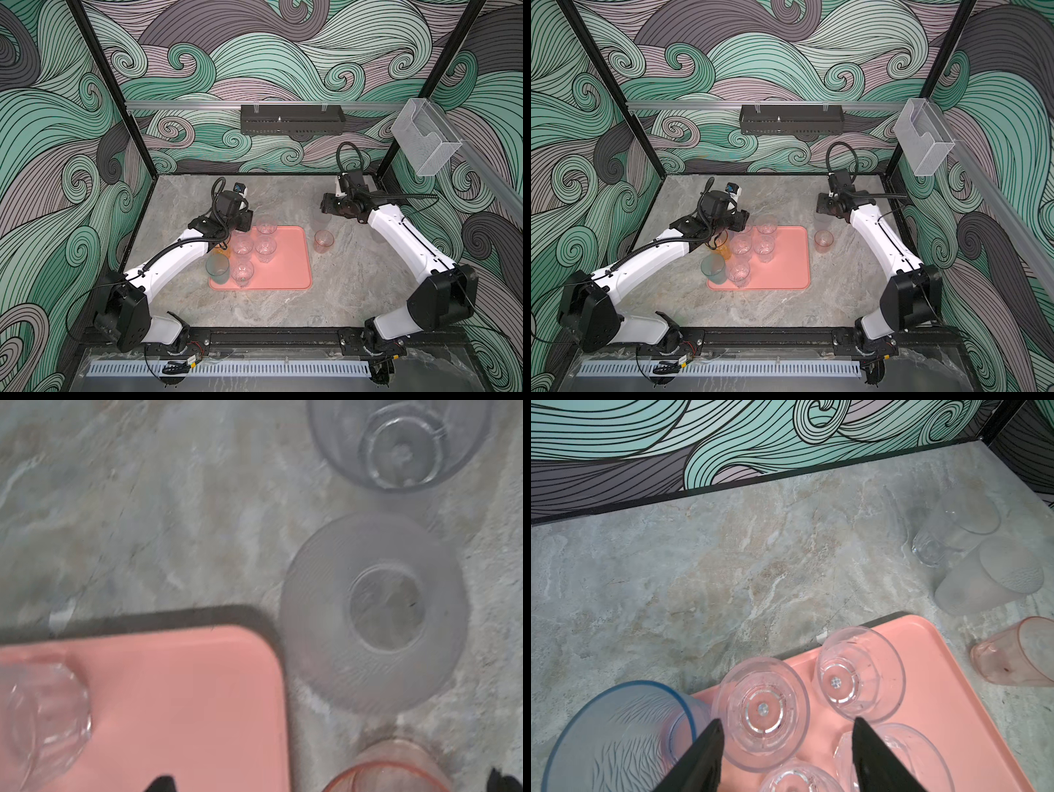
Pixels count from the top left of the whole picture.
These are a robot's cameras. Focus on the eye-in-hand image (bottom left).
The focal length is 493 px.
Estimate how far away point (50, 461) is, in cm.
35.5
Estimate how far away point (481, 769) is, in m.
0.278
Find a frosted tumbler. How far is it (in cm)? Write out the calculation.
Location: (370, 613)
Endpoints: (280, 613), (469, 613)
Span in the image = 469 - 280 = 189 px
Real span ≈ 11.5 cm
Distance = focal length * real span / span in the image = 493 * 11.5 / 189 = 30.0 cm
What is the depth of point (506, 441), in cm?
30.7
